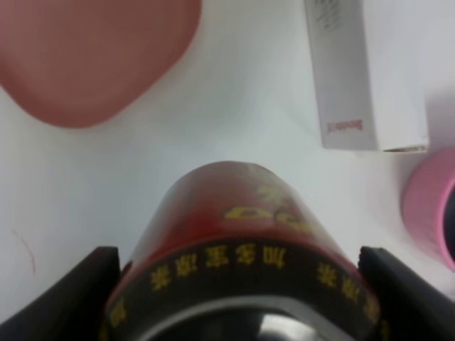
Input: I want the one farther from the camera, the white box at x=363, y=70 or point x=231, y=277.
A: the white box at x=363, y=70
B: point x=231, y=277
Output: A: the white box at x=363, y=70
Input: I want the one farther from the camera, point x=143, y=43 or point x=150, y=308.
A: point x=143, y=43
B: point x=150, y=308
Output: A: point x=143, y=43
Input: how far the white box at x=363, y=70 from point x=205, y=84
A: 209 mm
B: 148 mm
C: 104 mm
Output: C: 104 mm
